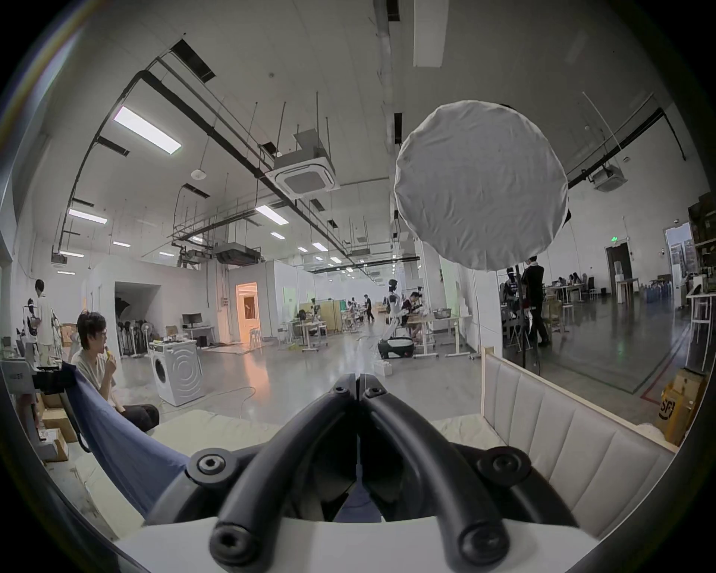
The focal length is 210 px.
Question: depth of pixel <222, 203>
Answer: 6.32 meters

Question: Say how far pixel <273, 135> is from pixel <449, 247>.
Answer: 5.27 meters

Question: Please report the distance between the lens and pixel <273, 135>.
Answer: 4.07 meters

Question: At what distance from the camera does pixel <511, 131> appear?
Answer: 0.51 meters

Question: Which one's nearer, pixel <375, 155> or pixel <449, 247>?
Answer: Pixel <449, 247>

